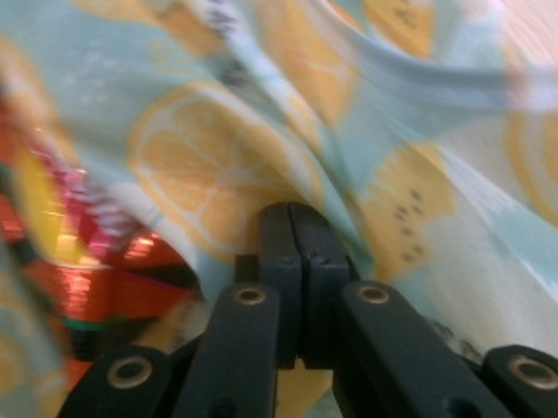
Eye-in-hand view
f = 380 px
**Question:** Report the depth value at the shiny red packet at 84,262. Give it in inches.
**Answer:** about 4.0 inches

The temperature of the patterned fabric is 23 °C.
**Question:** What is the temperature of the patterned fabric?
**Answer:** 23 °C.

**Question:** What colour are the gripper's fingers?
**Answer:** Black.

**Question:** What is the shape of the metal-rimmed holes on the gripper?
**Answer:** The metal-rimmed holes are round.

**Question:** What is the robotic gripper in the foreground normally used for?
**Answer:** It is normally used for grasping and holding objects.

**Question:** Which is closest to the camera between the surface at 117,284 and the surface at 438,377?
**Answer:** the surface at 438,377

